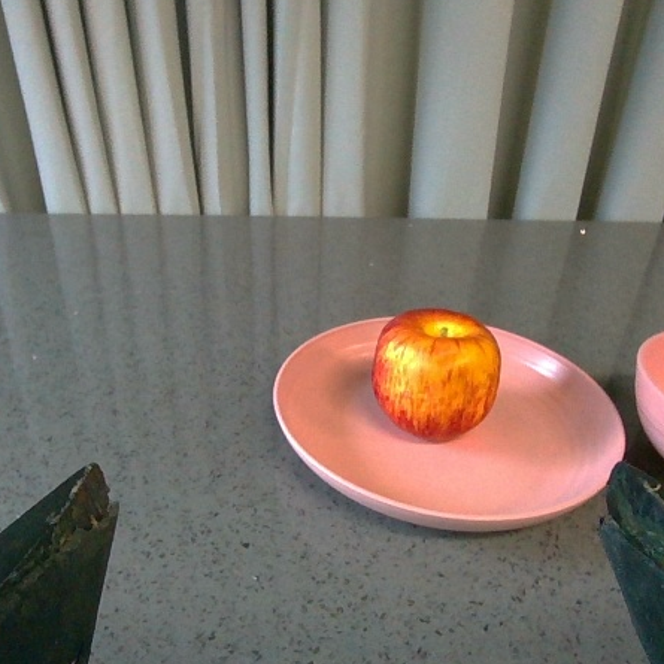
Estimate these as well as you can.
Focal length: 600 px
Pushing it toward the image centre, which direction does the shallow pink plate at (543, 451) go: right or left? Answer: Left
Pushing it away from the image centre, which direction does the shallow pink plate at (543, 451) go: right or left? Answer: Right
